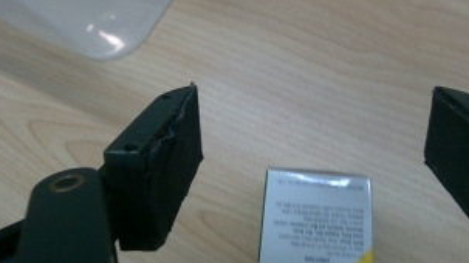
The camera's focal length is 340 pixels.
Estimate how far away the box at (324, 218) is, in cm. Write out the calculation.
Real size ~ 4.4 cm
Edge pixels: (262, 218), (372, 218)
Size in pixels = 372 - 262 = 110 px
Depth = focal length * real size / size in pixels = 340 * 4.4 / 110 = 13.6 cm
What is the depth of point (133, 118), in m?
0.199
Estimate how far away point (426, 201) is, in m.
0.182
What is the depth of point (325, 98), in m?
0.204
